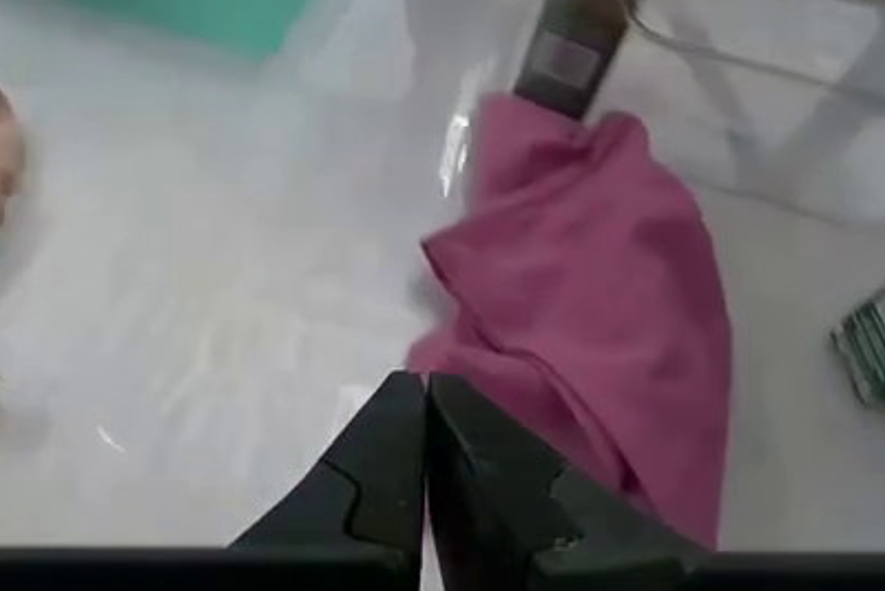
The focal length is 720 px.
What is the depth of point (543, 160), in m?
0.345
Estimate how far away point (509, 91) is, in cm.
41.7
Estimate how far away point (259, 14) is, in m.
0.383
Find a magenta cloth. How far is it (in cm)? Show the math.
Pixel: (602, 299)
Opposite edges: (453, 300), (728, 336)
Span in pixels = √((728 − 453)² + (336 − 300)²) = 277 px
Real span ≈ 12.1 cm
Depth = focal length × real span ÷ span in pixels = 720 × 12.1 ÷ 277 = 31.5 cm
